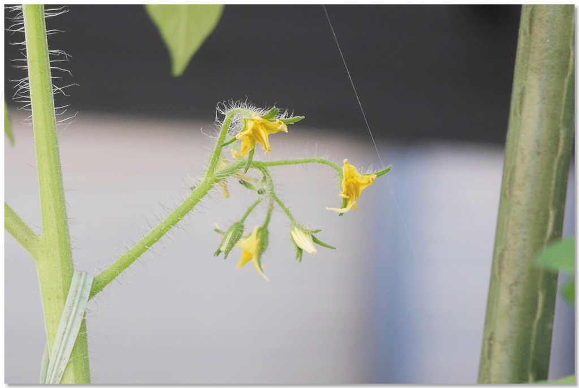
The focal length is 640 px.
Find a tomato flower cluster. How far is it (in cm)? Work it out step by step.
Location: (242, 156)
Endpoints: (241, 103), (299, 261)
Size in the image = sqrt((299 - 241)^2 + (261 - 103)^2) = 168 px
Actual size: about 4.7 cm
Distance from the camera = focal length * actual size / size in the image = 640 * 4.7 / 168 = 17.9 cm
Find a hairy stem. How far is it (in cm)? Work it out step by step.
Location: (51, 195)
Endpoints: (31, 4), (69, 380)
Size in the image = sqrt((69 - 31)^2 + (380 - 4)^2) = 378 px
Actual size: about 10.1 cm
Distance from the camera = focal length * actual size / size in the image = 640 * 10.1 / 378 = 17.1 cm
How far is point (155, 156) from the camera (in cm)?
23.8
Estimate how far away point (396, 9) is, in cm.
24.5
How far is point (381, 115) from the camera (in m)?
0.257
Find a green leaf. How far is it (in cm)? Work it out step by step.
Location: (184, 29)
Endpoints: (171, 70), (198, 4)
Size in the image = sqrt((198 - 171)^2 + (70 - 4)^2) = 71 px
Actual size: about 2.3 cm
Distance from the camera = focal length * actual size / size in the image = 640 * 2.3 / 71 = 20.7 cm
